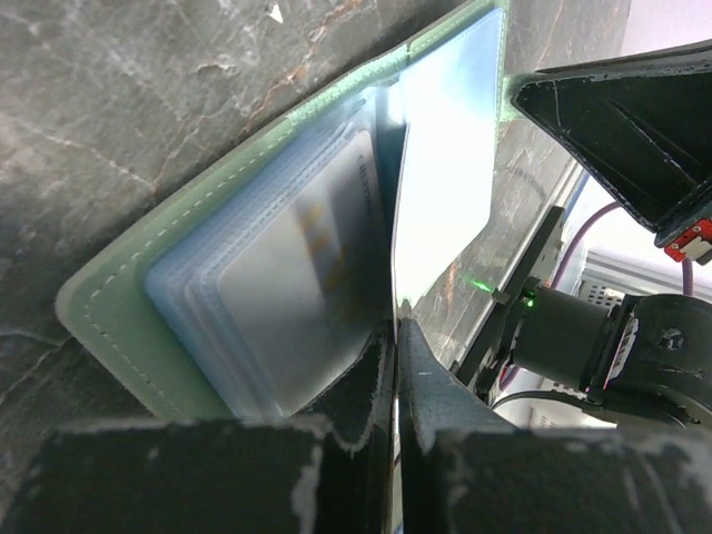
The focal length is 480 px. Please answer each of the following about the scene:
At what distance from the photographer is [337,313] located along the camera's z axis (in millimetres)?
129

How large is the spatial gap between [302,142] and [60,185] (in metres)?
0.048

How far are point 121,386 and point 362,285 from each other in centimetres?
6.4

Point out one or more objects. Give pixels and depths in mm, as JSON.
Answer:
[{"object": "card", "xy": [446, 167], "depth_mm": 170}, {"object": "open wallet", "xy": [101, 306], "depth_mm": 83}]

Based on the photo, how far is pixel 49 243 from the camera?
7.8 centimetres

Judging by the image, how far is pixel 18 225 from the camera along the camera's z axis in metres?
0.074

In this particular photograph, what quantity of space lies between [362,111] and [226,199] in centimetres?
4.4

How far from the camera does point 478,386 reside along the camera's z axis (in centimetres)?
31.0

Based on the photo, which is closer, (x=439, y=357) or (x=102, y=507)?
(x=102, y=507)

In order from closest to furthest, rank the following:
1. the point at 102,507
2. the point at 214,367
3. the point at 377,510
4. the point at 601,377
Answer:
the point at 102,507, the point at 377,510, the point at 214,367, the point at 601,377

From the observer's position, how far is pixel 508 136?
235 millimetres

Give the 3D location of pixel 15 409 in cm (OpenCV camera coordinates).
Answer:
(-5.4, 2.3, 8.2)

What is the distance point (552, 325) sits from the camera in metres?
0.312

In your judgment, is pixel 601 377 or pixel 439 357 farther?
pixel 601 377

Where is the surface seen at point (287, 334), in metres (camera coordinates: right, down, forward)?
(-0.015, 0.016, 0.113)

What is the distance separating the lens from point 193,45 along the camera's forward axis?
0.282ft

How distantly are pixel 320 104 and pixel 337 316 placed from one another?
0.054m

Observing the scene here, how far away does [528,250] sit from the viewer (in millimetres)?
349
